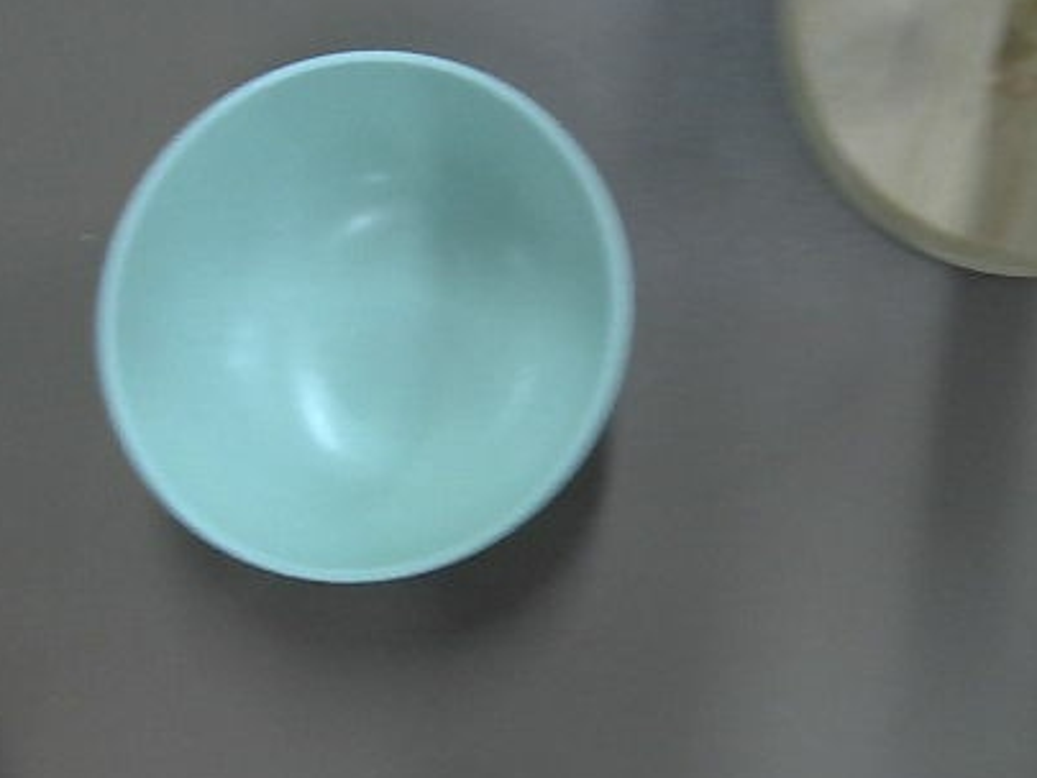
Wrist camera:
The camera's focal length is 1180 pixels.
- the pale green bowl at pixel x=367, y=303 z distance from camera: 349 millimetres
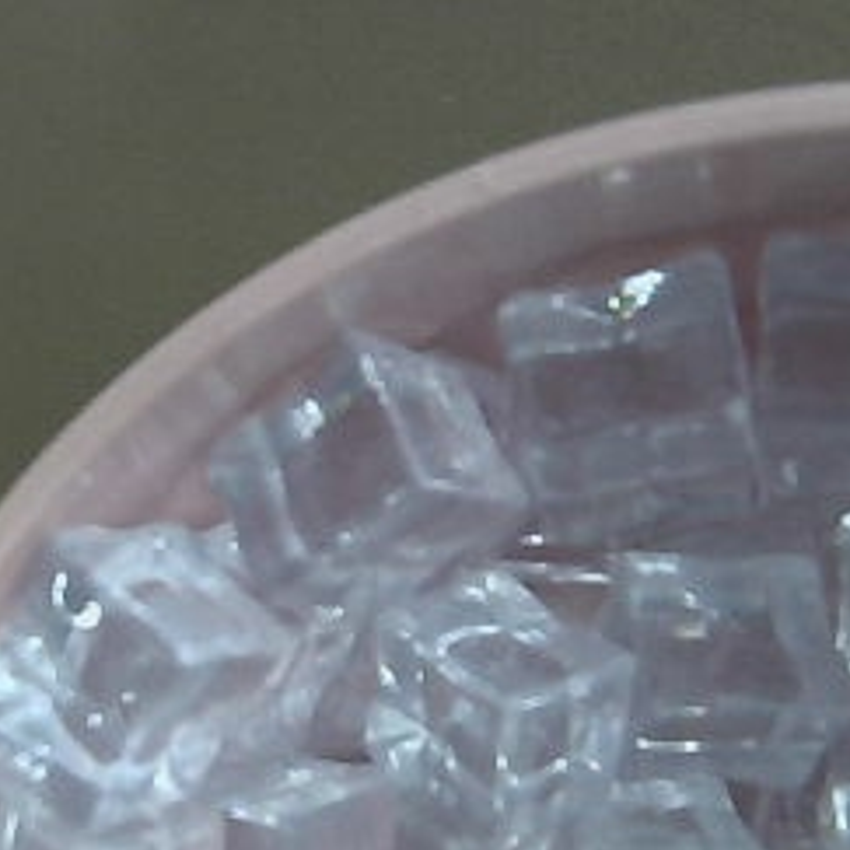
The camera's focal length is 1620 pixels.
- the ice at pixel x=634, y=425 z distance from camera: 171 millimetres
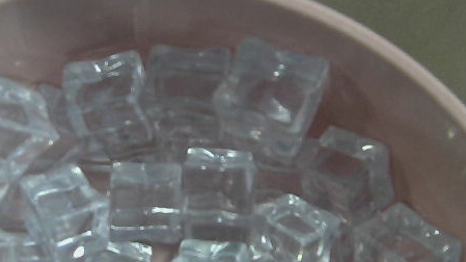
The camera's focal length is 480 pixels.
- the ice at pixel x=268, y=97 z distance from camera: 128 millimetres
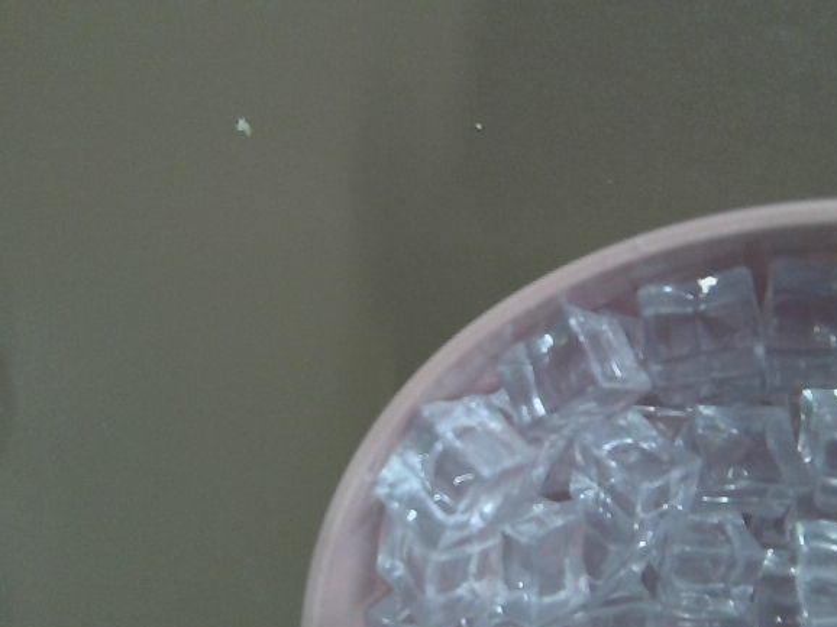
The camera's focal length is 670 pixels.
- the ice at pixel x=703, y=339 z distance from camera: 148 millimetres
